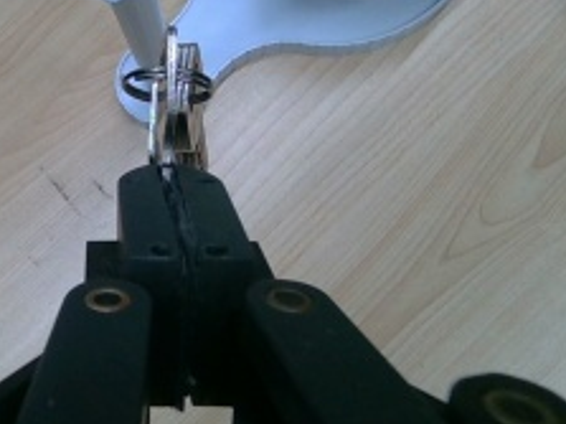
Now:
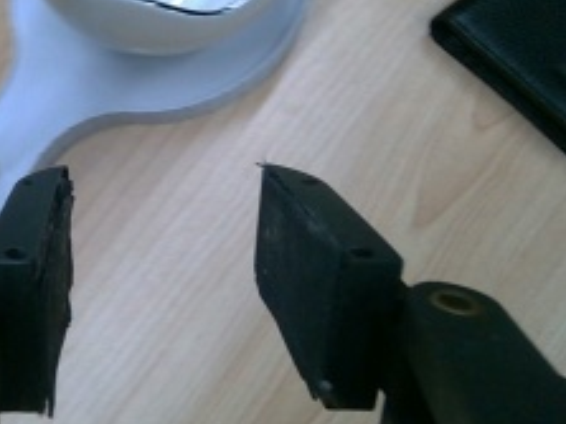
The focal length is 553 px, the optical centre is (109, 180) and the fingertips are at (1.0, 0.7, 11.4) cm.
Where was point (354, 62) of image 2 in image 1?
[504, 19]
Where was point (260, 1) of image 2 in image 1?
out of view
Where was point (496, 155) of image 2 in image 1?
out of view
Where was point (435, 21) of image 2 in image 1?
out of view
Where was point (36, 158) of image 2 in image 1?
[214, 75]
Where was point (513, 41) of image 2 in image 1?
out of view
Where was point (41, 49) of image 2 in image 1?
out of view
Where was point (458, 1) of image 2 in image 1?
out of view
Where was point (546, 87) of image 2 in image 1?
out of view
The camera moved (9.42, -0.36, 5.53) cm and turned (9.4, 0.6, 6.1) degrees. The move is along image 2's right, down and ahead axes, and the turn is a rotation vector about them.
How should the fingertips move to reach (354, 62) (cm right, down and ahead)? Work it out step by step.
In image 1: (504, 19)
Lens distortion: small
Without the rotation = (504, 19) rotated by (-9.4, -0.6, -6.1) degrees = (467, 76)
Parallax in x = 467 - 354 = 113 px
Pixels from centre = 467 - 109 = 358 px
Depth = (focal length * move right - pixels from centre * move ahead) / parallax = (553 * 9.42 - 358 * 5.53) / 113 = (5209.26 - 1979.74) / 113 = 3229.52 / 113 = 28.6 cm
Right of the camera = (x - centre x) * depth / focal length = (354 - 109) * 28.6 / 553 = 12.7 cm
Down from the camera = (y - centre y) * depth / focal length = (62 - 180) * 28.6 / 553 = -6.1 cm
Offset = (right, down, depth) - fingertips = (12.7, -6.1, 28.6) - (1.0, 0.7, 11.4) = (11.7, -6.8, 17.2) cm
Is that point where the fingertips would close? no
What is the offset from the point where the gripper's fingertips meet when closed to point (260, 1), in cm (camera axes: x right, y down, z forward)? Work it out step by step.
In image 1: out of view, so can't triangulate
Depth by eye: about 23.3 cm
Right of the camera = (x - centre x) * depth / focal length = (260 - 109) * 23.3 / 553 = 6.4 cm
Down from the camera = (y - centre y) * depth / focal length = (1 - 180) * 23.3 / 553 = -7.5 cm
Offset = (right, down, depth) - fingertips = (6.4, -7.5, 23.3) - (1.0, 0.7, 11.4) = (5.4, -8.2, 11.9) cm
Is that point where the fingertips would close? no
